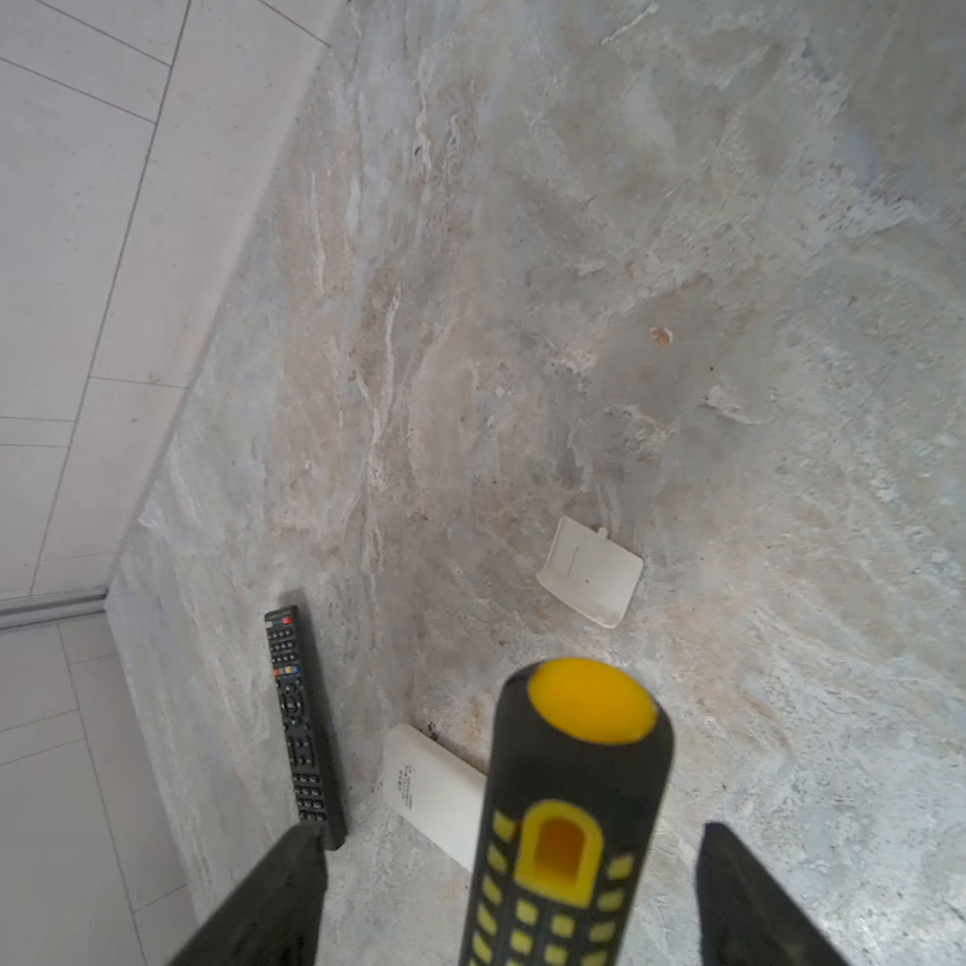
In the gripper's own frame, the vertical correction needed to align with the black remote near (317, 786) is 27 centimetres down.
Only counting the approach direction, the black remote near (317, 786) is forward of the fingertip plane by 25 centimetres.
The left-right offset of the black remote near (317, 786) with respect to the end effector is 13 centimetres to the left.
